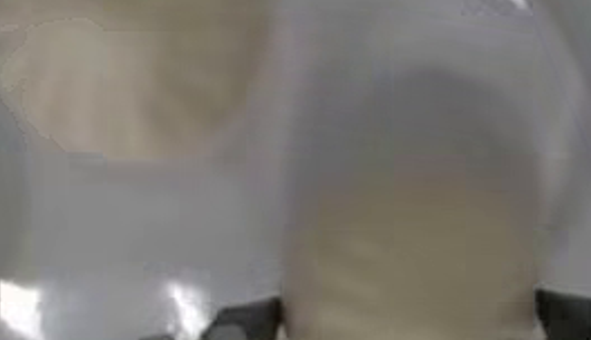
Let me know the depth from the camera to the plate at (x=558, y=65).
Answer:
9.0 in
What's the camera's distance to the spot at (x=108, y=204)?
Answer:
9.5 in
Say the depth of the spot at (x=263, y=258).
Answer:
9.6 in
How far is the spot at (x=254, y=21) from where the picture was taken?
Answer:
8.8 in
